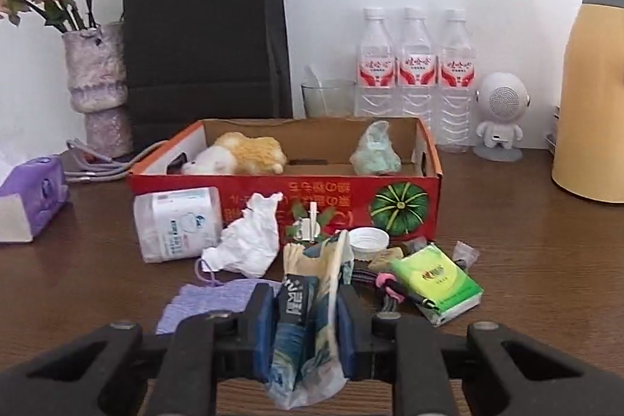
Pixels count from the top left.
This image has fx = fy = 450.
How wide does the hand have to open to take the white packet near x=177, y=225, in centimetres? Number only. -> 8.2
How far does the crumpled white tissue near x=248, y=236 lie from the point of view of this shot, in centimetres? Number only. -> 39.1
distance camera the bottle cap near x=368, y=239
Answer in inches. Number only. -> 16.5
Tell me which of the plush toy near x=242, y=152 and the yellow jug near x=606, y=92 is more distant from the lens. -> plush toy
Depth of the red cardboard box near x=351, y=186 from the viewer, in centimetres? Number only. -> 42.3
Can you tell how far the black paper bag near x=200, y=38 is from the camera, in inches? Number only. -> 24.8
